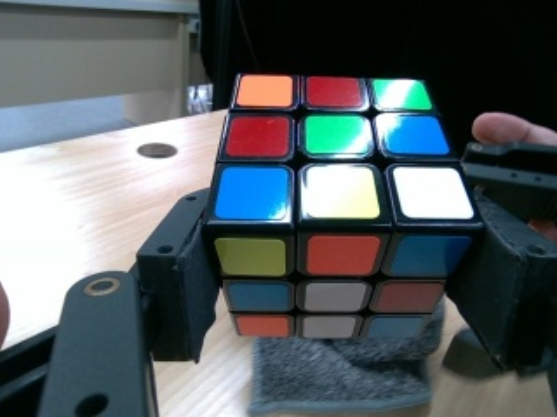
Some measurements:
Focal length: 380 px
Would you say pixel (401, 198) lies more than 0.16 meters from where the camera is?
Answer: no
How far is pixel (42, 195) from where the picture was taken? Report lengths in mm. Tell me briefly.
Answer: Pixel (42, 195) is at a depth of 365 millimeters.
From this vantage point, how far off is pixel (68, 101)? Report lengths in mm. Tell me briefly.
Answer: Relative to the camera, pixel (68, 101) sits at a depth of 1526 millimeters.
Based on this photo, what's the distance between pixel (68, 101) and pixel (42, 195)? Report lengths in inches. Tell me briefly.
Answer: The 3D distance between pixel (68, 101) and pixel (42, 195) comes to 54.3 inches.
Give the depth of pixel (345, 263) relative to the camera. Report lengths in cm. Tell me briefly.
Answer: From where the picture was taken, pixel (345, 263) is about 8.8 centimeters away.
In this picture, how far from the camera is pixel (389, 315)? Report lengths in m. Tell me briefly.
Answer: Pixel (389, 315) sits 0.109 meters from the camera.
